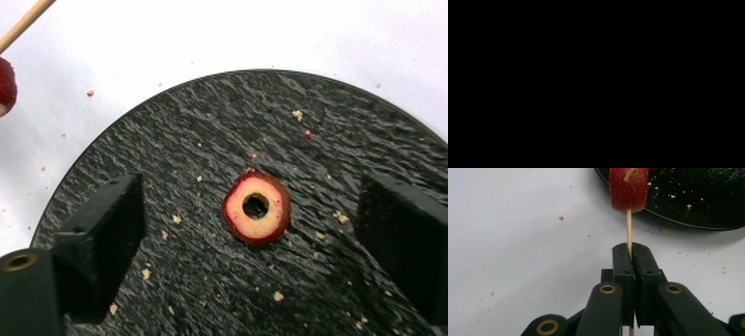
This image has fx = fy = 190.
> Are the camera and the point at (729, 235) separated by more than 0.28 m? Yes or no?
no
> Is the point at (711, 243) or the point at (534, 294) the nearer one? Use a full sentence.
When the point at (711, 243) and the point at (534, 294) are compared by distance to the camera, the closer is the point at (534, 294).
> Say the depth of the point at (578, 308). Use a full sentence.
The point at (578, 308) sits 0.132 m from the camera.
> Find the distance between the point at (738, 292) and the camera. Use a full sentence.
The point at (738, 292) appears at a camera distance of 0.151 m.
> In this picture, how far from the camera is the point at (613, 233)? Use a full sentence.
From the viewpoint of this photo, the point at (613, 233) is 0.173 m away.
